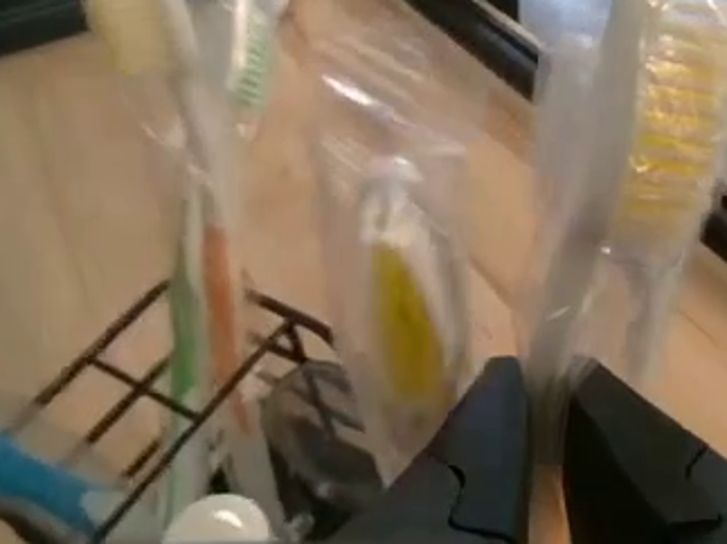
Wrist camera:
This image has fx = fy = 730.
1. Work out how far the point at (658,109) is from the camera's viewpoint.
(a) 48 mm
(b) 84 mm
(b) 84 mm
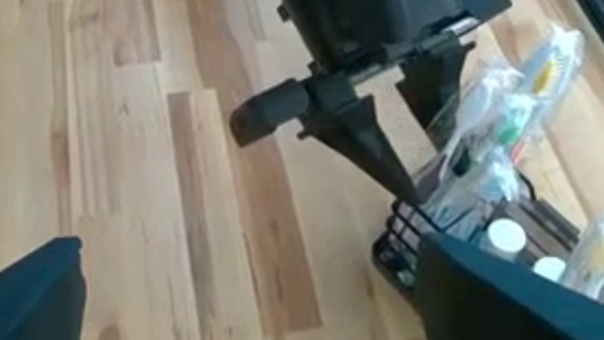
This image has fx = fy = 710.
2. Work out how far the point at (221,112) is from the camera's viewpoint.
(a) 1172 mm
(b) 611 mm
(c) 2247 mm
(b) 611 mm
